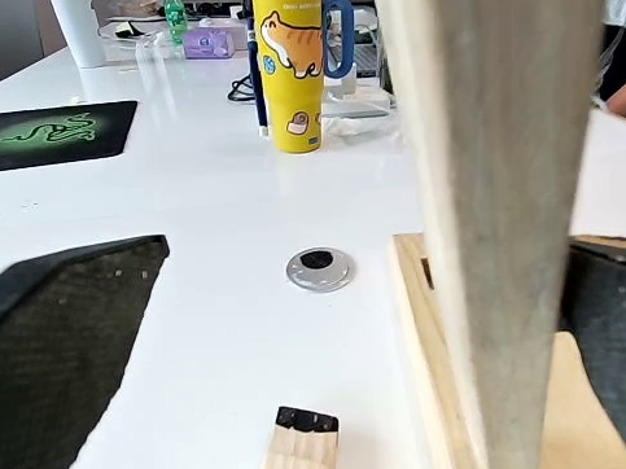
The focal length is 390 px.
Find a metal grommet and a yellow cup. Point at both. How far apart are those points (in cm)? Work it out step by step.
Metal grommet: pixel (322, 270), depth: about 31.5 cm
Yellow cup: pixel (290, 8), depth: about 44.0 cm
Difference in the image plane: about 28.1 cm
Depth difference = 44.0 - 31.5 = 12.5 cm
Distance = sqrt(difference in the image plane^2 + depth difference^2) = sqrt(28.1^2 + 12.5^2) = 30.8 cm
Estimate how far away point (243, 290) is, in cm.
29.9
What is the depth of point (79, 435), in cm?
6.2
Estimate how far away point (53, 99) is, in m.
0.710
